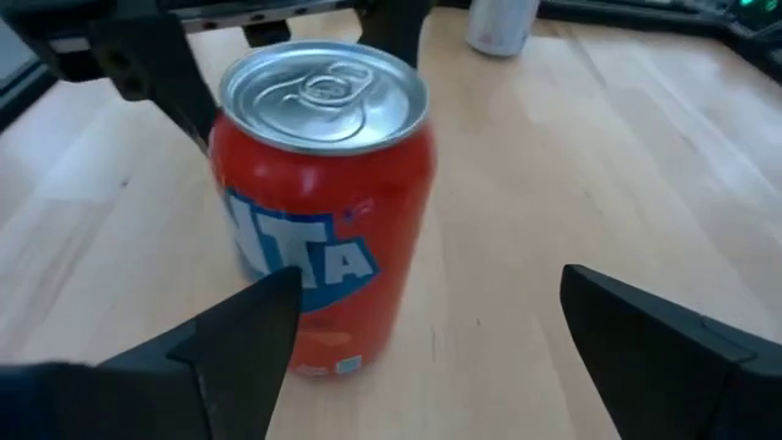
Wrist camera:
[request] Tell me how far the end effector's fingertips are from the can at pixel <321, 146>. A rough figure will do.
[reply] Around 5 centimetres, I'd say.
